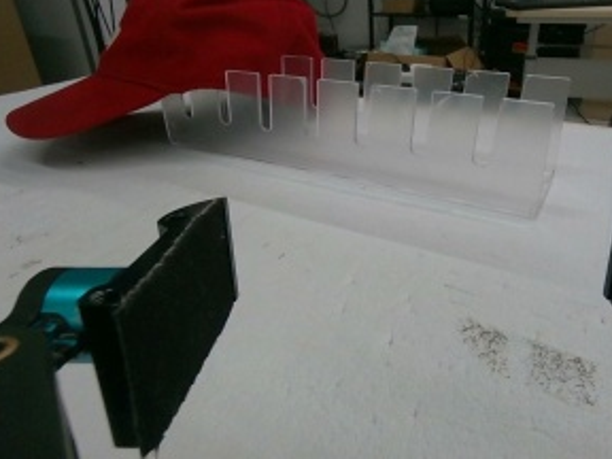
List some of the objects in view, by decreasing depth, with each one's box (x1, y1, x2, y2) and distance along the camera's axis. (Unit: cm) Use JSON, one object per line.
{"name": "cardboard box", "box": [366, 36, 484, 70], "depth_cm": 267.1}
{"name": "clear acrylic rack", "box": [162, 55, 570, 219], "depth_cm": 25.6}

